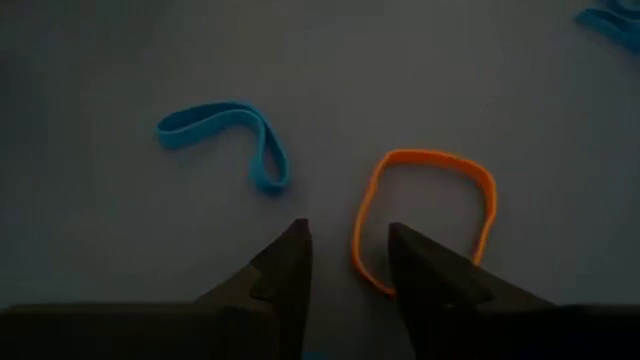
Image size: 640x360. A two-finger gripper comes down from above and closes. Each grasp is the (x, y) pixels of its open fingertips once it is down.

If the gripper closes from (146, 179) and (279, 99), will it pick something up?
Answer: No

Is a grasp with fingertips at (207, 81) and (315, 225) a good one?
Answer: Yes

